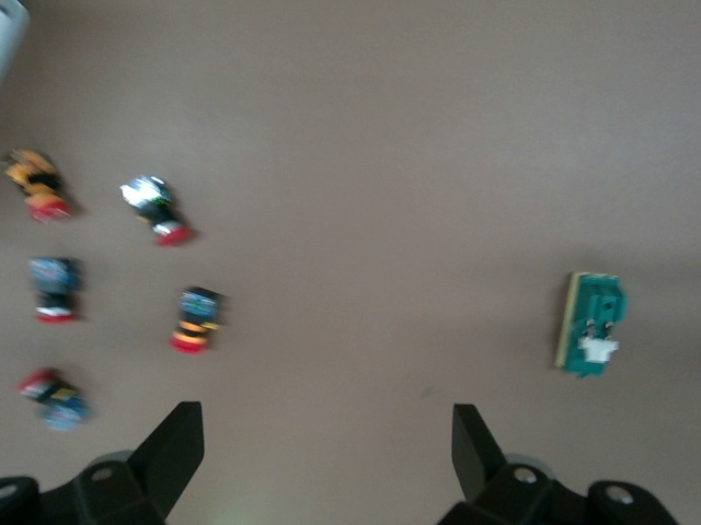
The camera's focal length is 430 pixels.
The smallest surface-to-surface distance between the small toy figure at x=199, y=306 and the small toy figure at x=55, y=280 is 5.0 inches.
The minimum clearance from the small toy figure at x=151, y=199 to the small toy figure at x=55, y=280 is 4.3 inches.
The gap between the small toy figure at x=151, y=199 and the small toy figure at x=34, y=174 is 2.9 inches.
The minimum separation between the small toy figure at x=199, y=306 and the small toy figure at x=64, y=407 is 6.1 inches.
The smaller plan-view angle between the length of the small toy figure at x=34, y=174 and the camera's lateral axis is 66 degrees.
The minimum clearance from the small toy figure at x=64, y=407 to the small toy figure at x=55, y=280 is 2.8 inches.
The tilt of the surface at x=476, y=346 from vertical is 90 degrees.
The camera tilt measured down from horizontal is 82 degrees.
